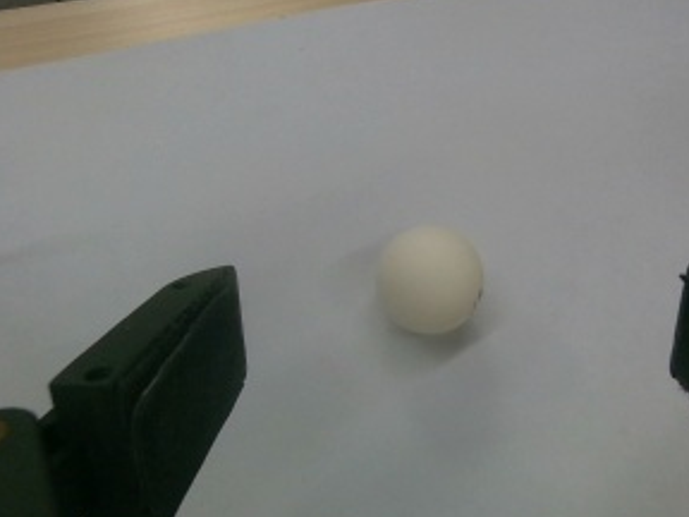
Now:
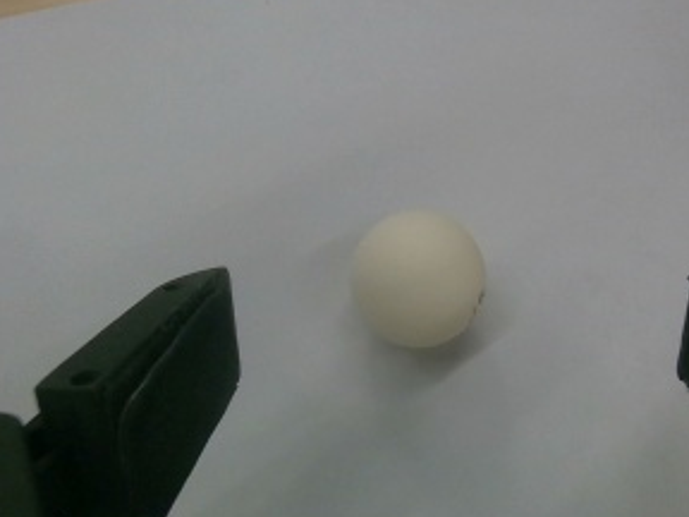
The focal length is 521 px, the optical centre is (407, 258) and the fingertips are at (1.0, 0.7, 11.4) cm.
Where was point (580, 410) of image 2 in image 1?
[571, 395]
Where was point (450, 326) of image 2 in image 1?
[454, 317]
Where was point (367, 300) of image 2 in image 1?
[387, 296]
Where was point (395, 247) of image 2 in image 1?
[411, 252]
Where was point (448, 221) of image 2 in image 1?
[452, 233]
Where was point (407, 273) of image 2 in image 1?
[420, 272]
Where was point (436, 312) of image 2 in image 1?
[443, 303]
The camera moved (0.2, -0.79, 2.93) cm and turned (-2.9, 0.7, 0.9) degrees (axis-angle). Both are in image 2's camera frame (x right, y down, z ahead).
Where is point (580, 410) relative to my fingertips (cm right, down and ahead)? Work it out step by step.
In image 1: (571, 395)
Lens distortion: small
With the camera's turn undone = (571, 395) rotated by (2.9, -0.7, -0.9) degrees = (564, 364)
Parallax in y = 364 - 410 = -46 px
Pixels from centre = 364 - 258 = 106 px
Depth = (focal length * move down - pixels from centre * move ahead) / parallax = (521 * (-0.79) - 106 * 2.93) / (-46) = (-411.59 - 310.58) / (-46) = -722.17 / (-46) = 15.7 cm
Right of the camera = (x - centre x) * depth / focal length = (580 - 407) * 15.7 / 521 = 5.2 cm
Down from the camera = (y - centre y) * depth / focal length = (410 - 258) * 15.7 / 521 = 4.6 cm
From the fingertips = (right, down, depth) - fingertips = (5.2, 4.6, 15.7) - (1.0, 0.7, 11.4) = (4.2, 3.9, 4.3) cm
Is that point where the fingertips would close? no
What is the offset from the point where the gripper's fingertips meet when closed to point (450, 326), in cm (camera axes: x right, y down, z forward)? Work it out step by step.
In image 1: (454, 317)
Lens distortion: small
With the camera's turn undone = (454, 317) rotated by (2.9, -0.7, -0.9) degrees = (448, 290)
Parallax in y = 290 - 326 = -36 px
Pixels from centre = 290 - 258 = 32 px
Depth = (focal length * move down - pixels from centre * move ahead) / parallax = (521 * (-0.79) - 32 * 2.93) / (-36) = (-411.59 - 93.76) / (-36) = -505.35 / (-36) = 14.0 cm
Right of the camera = (x - centre x) * depth / focal length = (450 - 407) * 14.0 / 521 = 1.2 cm
Down from the camera = (y - centre y) * depth / focal length = (326 - 258) * 14.0 / 521 = 1.8 cm
From the fingertips = (right, down, depth) - fingertips = (1.2, 1.8, 14.0) - (1.0, 0.7, 11.4) = (0.2, 1.1, 2.6) cm
Is that point where the fingertips would close? no
